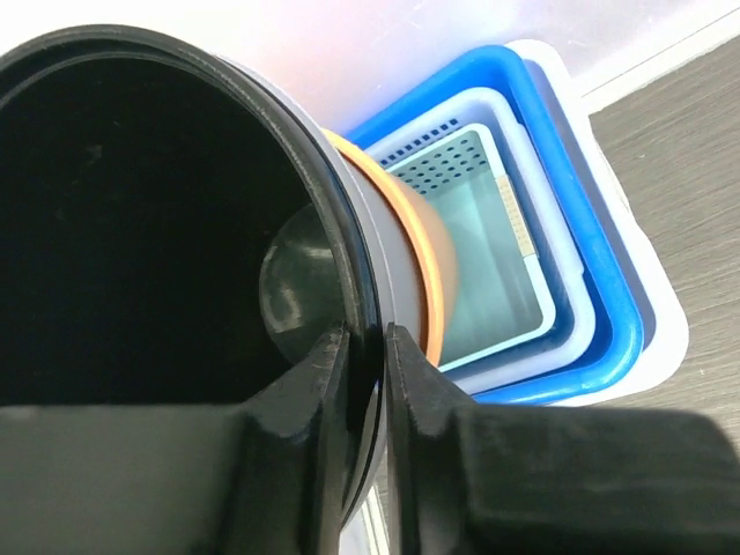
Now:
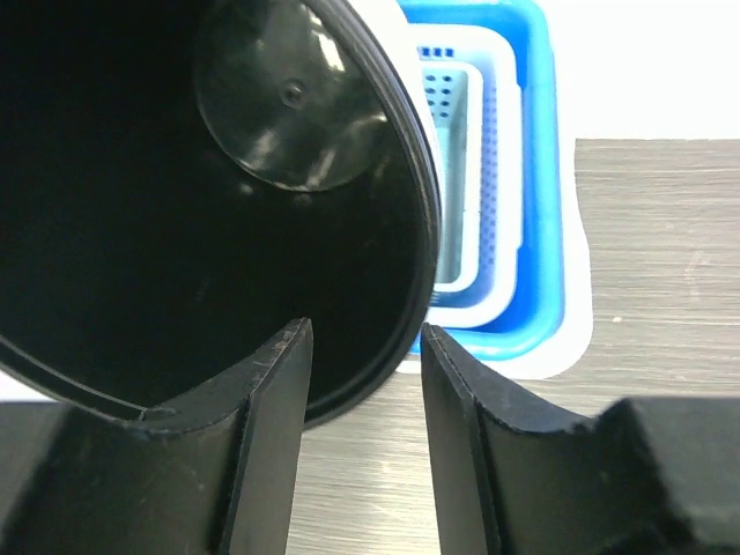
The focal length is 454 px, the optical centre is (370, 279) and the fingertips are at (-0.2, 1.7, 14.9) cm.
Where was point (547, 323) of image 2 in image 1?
[631, 339]
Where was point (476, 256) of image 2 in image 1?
[549, 294]
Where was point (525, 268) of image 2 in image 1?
[594, 291]
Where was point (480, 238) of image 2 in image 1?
[546, 276]
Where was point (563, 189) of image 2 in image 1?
[604, 193]
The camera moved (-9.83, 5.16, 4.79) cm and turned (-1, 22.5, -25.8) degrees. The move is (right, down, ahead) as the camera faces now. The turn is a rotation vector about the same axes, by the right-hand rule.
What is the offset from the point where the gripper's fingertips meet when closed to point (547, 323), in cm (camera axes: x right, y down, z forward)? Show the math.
In image 1: (631, 339)
Lens distortion: small
Without the rotation = (631, 339) rotated by (1, -22.5, 25.8) degrees = (391, 383)
Disparity in x = 391 - 547 = -156 px
Pixels from centre = 391 - 370 = 21 px
Depth = (focal length · move right - pixels from centre · move ahead) / disparity = (454 · (-9.83) - 21 · 4.79) / (-156) = (-4462.82 - 100.59) / (-156) = -4563.41 / (-156) = 29.3 cm
Right of the camera = (x - centre x) · depth / focal length = (547 - 370) · 29.3 / 454 = 11.4 cm
Down from the camera = (y - centre y) · depth / focal length = (323 - 279) · 29.3 / 454 = 2.8 cm
Offset = (right, down, depth) - fingertips = (11.4, 2.8, 29.3) - (-0.2, 1.7, 14.9) = (11.6, 1.1, 14.4) cm
Is that point where the fingertips would close? no
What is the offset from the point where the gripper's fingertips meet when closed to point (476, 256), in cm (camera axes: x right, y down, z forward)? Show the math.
In image 1: (549, 294)
Lens distortion: small
Without the rotation = (549, 294) rotated by (1, -22.5, 25.8) degrees = (347, 319)
Disparity in x = 347 - 476 = -129 px
Pixels from centre = 347 - 370 = -23 px
Depth = (focal length · move right - pixels from centre · move ahead) / disparity = (454 · (-9.83) - (-23) · 4.79) / (-129) = (-4462.82 - (-110.17)) / (-129) = -4352.65 / (-129) = 33.7 cm
Right of the camera = (x - centre x) · depth / focal length = (476 - 370) · 33.7 / 454 = 7.9 cm
Down from the camera = (y - centre y) · depth / focal length = (256 - 279) · 33.7 / 454 = -1.7 cm
Offset = (right, down, depth) - fingertips = (7.9, -1.7, 33.7) - (-0.2, 1.7, 14.9) = (8.1, -3.4, 18.8) cm
Is that point where the fingertips would close? no
